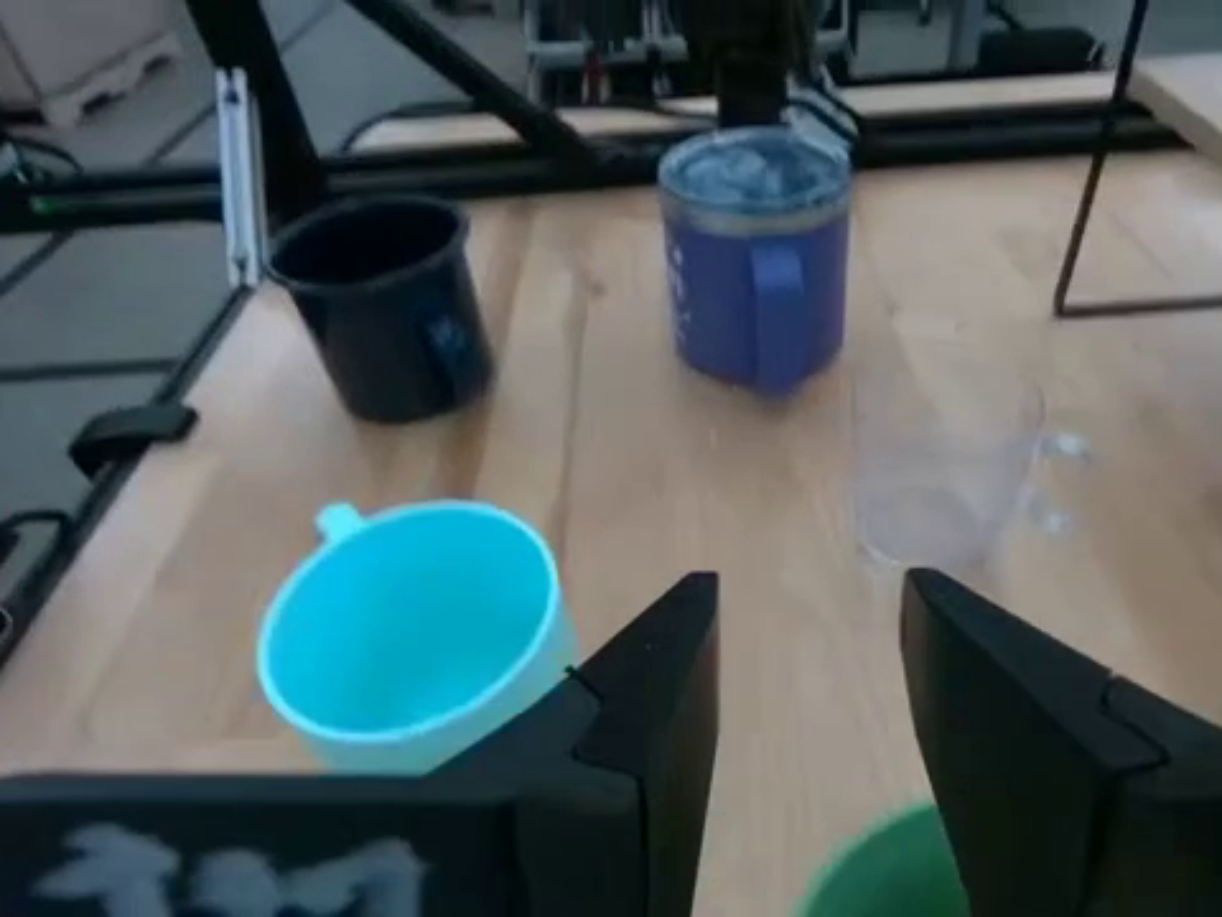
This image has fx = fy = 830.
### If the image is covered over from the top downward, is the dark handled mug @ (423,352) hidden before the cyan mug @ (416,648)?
Yes

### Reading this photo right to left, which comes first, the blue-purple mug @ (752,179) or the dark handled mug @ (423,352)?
The blue-purple mug

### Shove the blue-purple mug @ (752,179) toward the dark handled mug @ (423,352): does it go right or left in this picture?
Left

